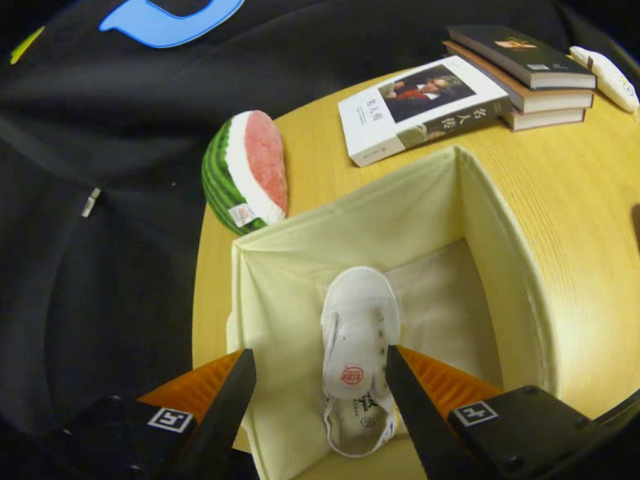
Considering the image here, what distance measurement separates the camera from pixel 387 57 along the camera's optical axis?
504 mm

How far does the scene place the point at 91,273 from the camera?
591 mm

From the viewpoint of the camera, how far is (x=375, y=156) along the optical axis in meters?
0.380

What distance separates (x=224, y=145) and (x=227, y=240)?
8.59 inches

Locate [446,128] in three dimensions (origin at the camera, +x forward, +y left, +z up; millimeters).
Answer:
(318, -178, 183)

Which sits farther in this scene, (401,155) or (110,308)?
(110,308)

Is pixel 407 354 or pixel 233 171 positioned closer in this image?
pixel 407 354

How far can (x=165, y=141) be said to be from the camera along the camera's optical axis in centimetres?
62.9

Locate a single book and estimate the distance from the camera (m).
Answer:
(420, 107), 0.329 m

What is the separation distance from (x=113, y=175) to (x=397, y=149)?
849 mm

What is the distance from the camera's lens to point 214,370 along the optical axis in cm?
11.6

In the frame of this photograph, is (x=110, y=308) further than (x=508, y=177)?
Yes

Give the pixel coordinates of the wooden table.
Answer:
(575, 188)

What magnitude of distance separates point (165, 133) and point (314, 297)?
2.230ft

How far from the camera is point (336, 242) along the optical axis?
0.235m

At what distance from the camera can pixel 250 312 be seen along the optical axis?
200 mm

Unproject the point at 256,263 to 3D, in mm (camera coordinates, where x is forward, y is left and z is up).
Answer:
(229, 56, -24)

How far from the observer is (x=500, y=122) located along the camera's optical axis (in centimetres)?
31.2

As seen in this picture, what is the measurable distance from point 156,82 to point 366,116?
1.779ft
